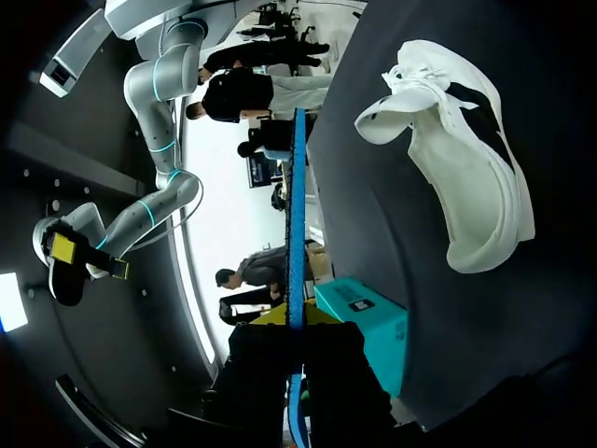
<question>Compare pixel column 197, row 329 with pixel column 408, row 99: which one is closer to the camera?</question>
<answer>Pixel column 408, row 99.</answer>
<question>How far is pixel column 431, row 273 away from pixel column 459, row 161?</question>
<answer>9in.</answer>
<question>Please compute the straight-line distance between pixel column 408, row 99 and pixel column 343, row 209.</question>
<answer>22in.</answer>
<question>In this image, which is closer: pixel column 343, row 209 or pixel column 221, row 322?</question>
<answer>Pixel column 343, row 209.</answer>
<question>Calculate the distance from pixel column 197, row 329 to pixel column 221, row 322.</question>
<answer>23in.</answer>
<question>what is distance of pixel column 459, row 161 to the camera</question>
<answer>5in.</answer>
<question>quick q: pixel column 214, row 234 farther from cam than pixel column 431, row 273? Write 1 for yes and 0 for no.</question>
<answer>1</answer>
